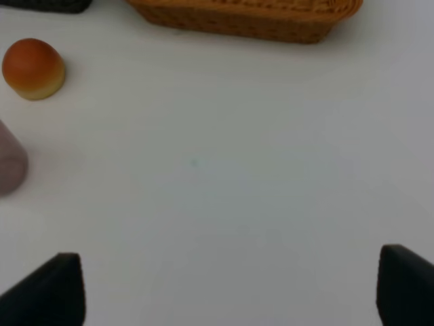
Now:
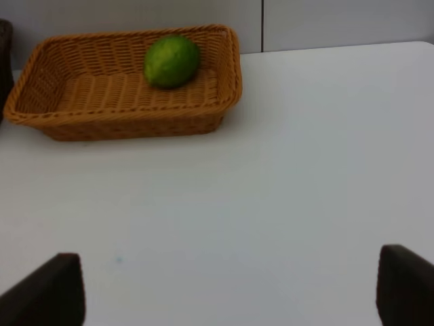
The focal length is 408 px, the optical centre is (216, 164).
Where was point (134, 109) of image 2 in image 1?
[237, 2]
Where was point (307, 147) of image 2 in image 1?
[421, 82]
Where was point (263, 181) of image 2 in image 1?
[360, 111]
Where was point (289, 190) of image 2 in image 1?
[387, 127]
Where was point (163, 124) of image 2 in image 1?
[263, 25]
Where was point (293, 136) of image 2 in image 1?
[408, 66]
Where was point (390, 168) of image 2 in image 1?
out of view
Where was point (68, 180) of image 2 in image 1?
[155, 68]
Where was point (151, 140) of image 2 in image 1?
[246, 41]
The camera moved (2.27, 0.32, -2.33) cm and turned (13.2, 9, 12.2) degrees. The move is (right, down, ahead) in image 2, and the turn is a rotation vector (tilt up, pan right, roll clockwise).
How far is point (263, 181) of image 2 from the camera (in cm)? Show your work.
In image 1: (360, 111)
Lens distortion: small
With the camera's turn undone = (360, 111) rotated by (-13.2, -9, -12.2) degrees = (286, 184)
Disparity in x = 286 - 263 = 23 px
Pixels from centre = 286 - 216 = 70 px
Depth = (focal length · move right - pixels from centre · move ahead) / disparity = (408 · 2.27 - 70 · (-2.33)) / 23 = (926.16 - (-163.1)) / 23 = 1089.26 / 23 = 47.4 cm
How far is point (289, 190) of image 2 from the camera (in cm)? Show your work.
In image 1: (387, 127)
Lens distortion: small
With the camera's turn undone = (387, 127) rotated by (-13.2, -9, -12.2) degrees = (314, 193)
Disparity in x = 314 - 289 = 25 px
Pixels from centre = 314 - 216 = 98 px
Depth = (focal length · move right - pixels from centre · move ahead) / disparity = (408 · 2.27 - 98 · (-2.33)) / 25 = (926.16 - (-228.34)) / 25 = 1154.5 / 25 = 46.2 cm
